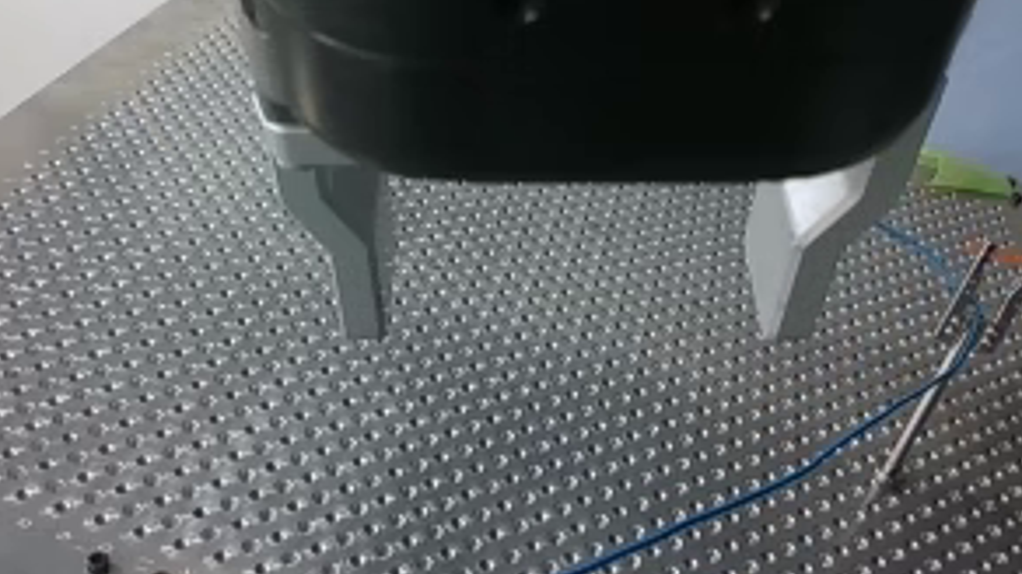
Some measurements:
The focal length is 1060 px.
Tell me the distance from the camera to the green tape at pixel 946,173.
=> 96.9 centimetres.
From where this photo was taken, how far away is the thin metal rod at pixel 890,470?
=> 62.2 centimetres.
